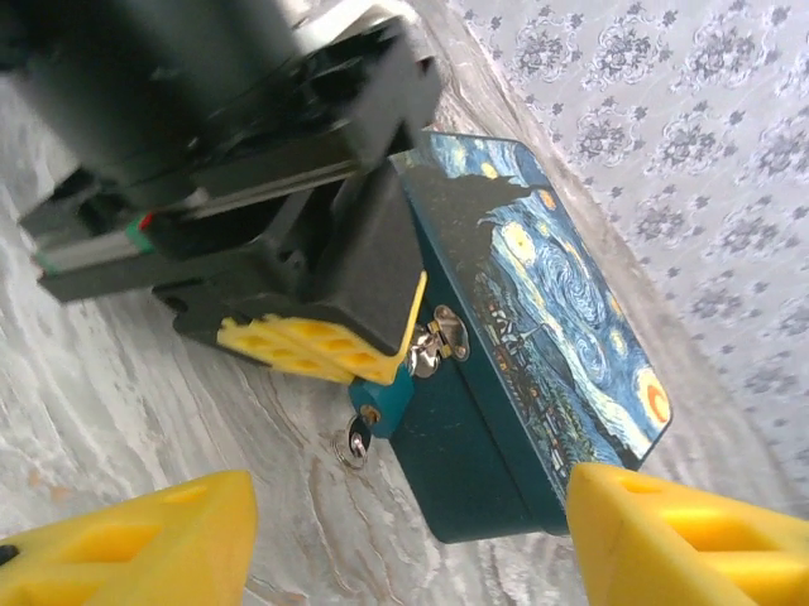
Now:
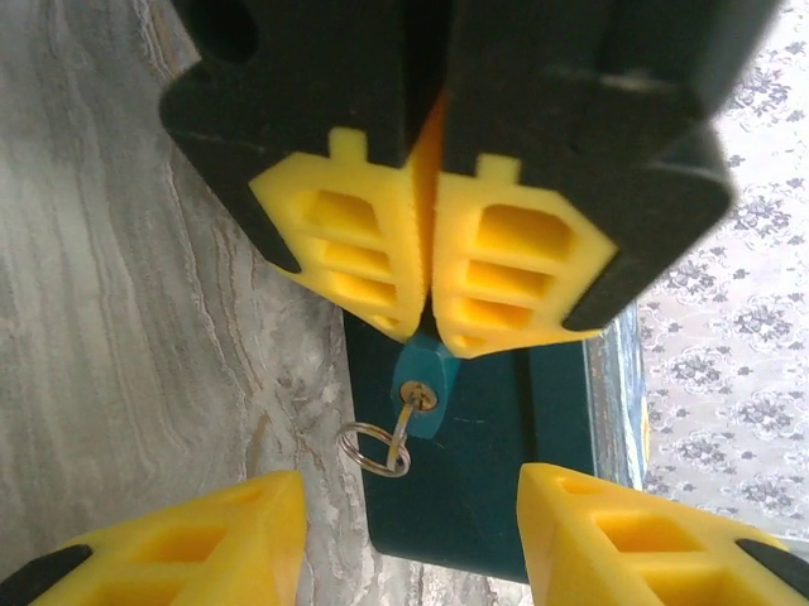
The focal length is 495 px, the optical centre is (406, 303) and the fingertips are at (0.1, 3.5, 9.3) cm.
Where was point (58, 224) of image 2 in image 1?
[171, 383]
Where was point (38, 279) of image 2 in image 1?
[167, 411]
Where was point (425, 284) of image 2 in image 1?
[318, 354]
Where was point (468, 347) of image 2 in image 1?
[379, 378]
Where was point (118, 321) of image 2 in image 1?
[211, 422]
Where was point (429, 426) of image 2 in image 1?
[382, 430]
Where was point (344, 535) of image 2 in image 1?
[403, 532]
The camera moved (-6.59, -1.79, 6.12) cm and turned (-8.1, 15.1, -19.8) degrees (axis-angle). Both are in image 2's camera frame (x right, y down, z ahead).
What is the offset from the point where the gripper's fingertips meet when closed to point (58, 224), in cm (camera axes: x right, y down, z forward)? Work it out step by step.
Same point in image 1: (171, 383)
Lens distortion: small
Corrected for the turn = (171, 383) rotated by (8.1, -15.1, 19.8) degrees = (-18, 197)
Parallax in x = -18 − 58 = -76 px
Pixels from centre = -18 − 406 = -424 px
Depth = (focal length × move right − pixels from centre × move ahead) ÷ parallax = (495 × (-6.59) − (-424) × 6.12) ÷ (-76) = (-3262.05 − (-2594.88)) ÷ (-76) = -667.17 ÷ (-76) = 8.8 cm
Right of the camera = (x − centre x) × depth ÷ focal length = (58 − 406) × 8.8 ÷ 495 = -6.2 cm
Down from the camera = (y − centre y) × depth ÷ focal length = (224 − 303) × 8.8 ÷ 495 = -1.4 cm
Offset = (right, down, depth) − fingertips = (-6.2, -1.4, 8.8) − (0.1, 3.5, 9.3) = (-6.3, -4.9, -0.5) cm
Would closing now pinch that exact spot? no
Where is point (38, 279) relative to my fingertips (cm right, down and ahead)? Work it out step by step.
Same point in image 1: (167, 411)
Lens distortion: small
Corrected for the turn = (167, 411) rotated by (8.1, -15.1, 19.8) degrees = (-32, 226)
Parallax in x = -32 − 38 = -70 px
Pixels from centre = -32 − 406 = -438 px
Depth = (focal length × move right − pixels from centre × move ahead) ÷ parallax = (495 × (-6.59) − (-438) × 6.12) ÷ (-70) = (-3262.05 − (-2680.56)) ÷ (-70) = -581.49 ÷ (-70) = 8.3 cm
Right of the camera = (x − centre x) × depth ÷ focal length = (38 − 406) × 8.3 ÷ 495 = -6.2 cm
Down from the camera = (y − centre y) × depth ÷ focal length = (279 − 303) × 8.3 ÷ 495 = -0.4 cm
Offset = (right, down, depth) − fingertips = (-6.2, -0.4, 8.3) − (0.1, 3.5, 9.3) = (-6.3, -3.9, -1.0) cm
Would closing now pinch that exact spot? no
